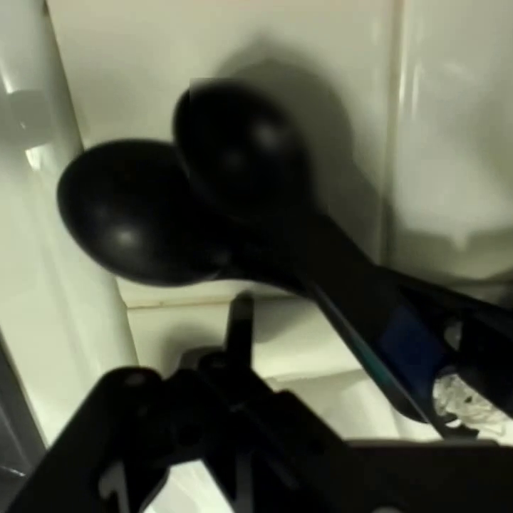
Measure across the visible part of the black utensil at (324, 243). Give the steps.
Physical size: about 9.2 cm
Edges: (186, 93), (442, 371)
Size in pixels = sqrt((442 - 186)^2 + (371 - 93)^2) = 378 px
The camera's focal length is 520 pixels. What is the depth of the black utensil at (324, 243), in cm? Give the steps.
Distance from the camera = focal length * physical size / size in pixels = 520 * 9.2 / 378 = 12.7 cm
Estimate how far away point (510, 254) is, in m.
0.156
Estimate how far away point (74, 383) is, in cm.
18.4
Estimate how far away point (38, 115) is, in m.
0.134
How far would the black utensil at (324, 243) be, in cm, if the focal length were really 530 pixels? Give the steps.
Distance from the camera = focal length * physical size / size in pixels = 530 * 9.2 / 378 = 12.9 cm
